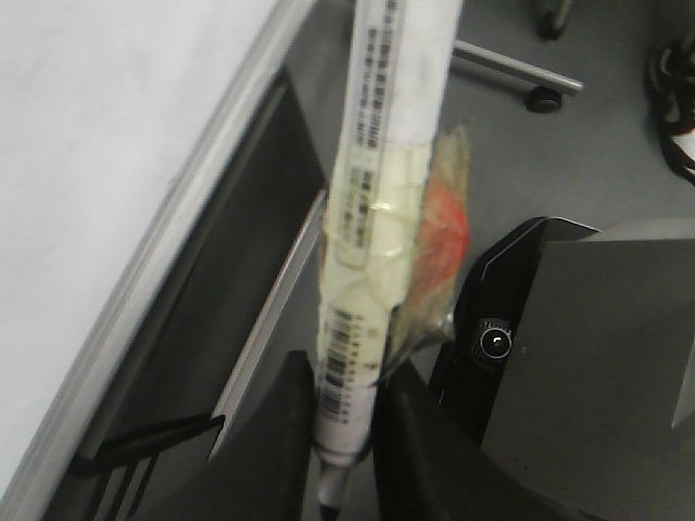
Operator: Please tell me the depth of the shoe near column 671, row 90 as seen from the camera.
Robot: 43.5 inches.
